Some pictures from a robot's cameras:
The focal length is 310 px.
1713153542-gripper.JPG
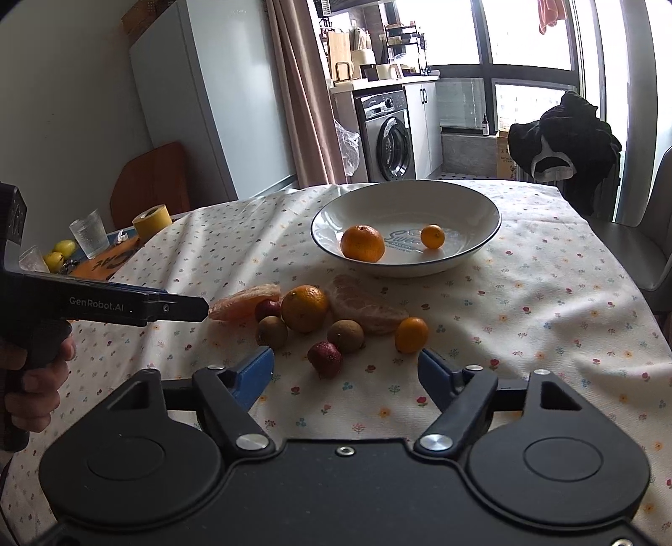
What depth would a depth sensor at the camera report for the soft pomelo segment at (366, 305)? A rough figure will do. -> ~245 millimeters
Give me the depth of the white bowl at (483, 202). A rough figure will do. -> ~329 millimeters
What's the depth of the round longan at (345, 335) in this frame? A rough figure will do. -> ~224 millimeters
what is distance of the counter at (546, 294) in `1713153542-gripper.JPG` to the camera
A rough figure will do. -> ~237 millimeters
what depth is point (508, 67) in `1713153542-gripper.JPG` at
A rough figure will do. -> ~1863 millimeters
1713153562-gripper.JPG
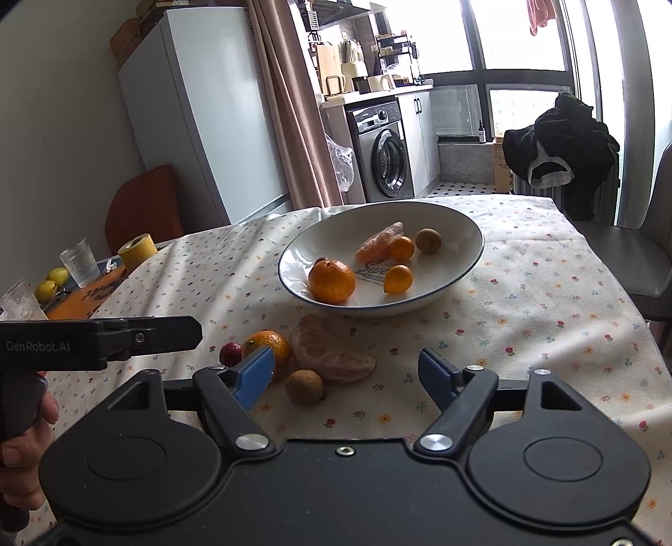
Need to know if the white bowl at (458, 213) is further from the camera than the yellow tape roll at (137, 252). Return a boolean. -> False
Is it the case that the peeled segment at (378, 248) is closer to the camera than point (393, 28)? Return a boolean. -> True
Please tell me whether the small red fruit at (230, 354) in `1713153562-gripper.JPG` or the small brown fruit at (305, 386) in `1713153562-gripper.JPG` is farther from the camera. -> The small red fruit
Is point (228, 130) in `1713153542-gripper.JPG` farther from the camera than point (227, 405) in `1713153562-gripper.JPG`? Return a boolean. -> True
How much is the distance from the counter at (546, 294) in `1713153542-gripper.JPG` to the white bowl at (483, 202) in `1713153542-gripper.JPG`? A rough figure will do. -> ~138 millimeters
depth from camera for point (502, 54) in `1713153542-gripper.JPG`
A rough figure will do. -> ~1832 millimeters
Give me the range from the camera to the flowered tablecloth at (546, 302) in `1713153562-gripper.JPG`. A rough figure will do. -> ~232 millimeters
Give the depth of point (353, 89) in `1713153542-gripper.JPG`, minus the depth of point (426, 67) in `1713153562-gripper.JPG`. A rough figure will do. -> -850 millimeters
